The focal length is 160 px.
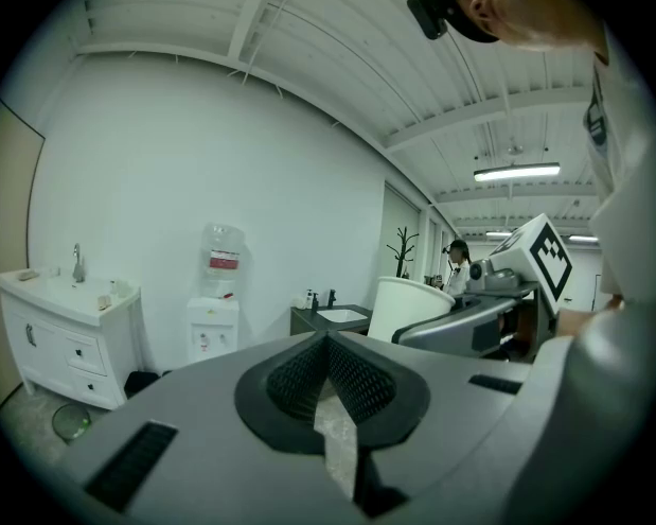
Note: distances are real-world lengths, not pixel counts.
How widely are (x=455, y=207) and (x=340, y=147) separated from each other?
345.2 centimetres

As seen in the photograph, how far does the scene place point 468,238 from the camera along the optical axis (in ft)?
13.673

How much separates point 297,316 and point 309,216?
2.843 feet

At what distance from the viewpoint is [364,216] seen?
1832 mm

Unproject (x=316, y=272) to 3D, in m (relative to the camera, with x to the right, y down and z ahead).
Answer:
(-0.108, 0.089, 1.482)

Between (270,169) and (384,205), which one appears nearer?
(270,169)

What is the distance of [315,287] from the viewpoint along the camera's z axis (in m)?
1.488

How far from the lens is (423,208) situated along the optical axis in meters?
3.104

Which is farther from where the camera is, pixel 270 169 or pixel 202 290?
pixel 270 169

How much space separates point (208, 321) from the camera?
2.409 ft

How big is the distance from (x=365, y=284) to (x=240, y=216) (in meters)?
1.528

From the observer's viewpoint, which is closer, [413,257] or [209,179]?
[209,179]

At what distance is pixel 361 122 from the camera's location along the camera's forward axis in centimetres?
145.7

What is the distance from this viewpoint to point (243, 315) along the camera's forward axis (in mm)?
1107

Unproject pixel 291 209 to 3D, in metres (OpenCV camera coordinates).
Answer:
(-0.305, -0.449, 1.293)

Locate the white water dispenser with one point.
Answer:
(215, 307)

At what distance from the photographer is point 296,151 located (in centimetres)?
125.6

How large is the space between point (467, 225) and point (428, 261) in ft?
6.183
